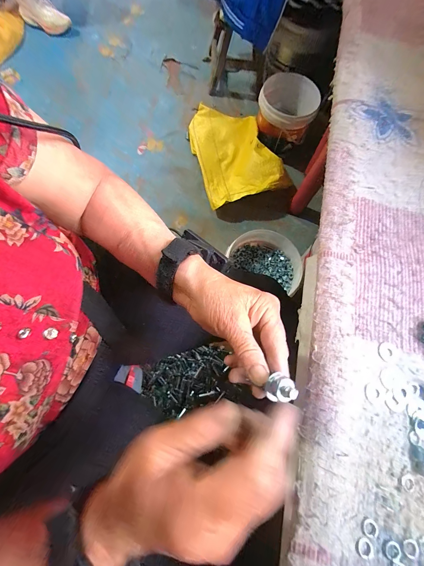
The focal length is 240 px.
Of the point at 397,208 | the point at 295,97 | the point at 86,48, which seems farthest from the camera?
the point at 86,48

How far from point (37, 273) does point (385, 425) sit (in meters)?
0.390

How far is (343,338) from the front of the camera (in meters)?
0.271

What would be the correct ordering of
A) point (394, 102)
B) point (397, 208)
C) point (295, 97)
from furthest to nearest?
point (295, 97) > point (394, 102) > point (397, 208)

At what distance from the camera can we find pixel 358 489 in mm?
233

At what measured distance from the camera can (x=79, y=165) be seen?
0.251 m

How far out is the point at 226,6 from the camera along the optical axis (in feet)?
2.330

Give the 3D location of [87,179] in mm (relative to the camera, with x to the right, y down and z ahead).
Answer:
(-134, -111, 256)

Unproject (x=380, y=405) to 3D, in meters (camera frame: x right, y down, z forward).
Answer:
(0.183, 0.133, 0.258)

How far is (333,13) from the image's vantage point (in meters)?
0.656

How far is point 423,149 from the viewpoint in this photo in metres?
0.376

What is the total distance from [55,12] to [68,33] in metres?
0.071

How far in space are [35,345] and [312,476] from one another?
30.2 cm

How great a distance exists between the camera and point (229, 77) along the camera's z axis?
105.5 centimetres

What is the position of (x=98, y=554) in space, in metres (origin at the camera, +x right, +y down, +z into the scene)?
(-0.069, 0.165, 0.145)

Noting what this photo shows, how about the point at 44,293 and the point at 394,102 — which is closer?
the point at 44,293

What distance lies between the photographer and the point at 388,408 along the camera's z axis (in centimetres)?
25.8

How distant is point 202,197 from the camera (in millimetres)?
889

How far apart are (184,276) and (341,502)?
26.2 centimetres

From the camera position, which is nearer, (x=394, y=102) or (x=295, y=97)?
(x=394, y=102)

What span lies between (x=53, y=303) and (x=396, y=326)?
392mm

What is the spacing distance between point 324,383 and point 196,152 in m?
0.937

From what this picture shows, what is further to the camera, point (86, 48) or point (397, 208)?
point (86, 48)
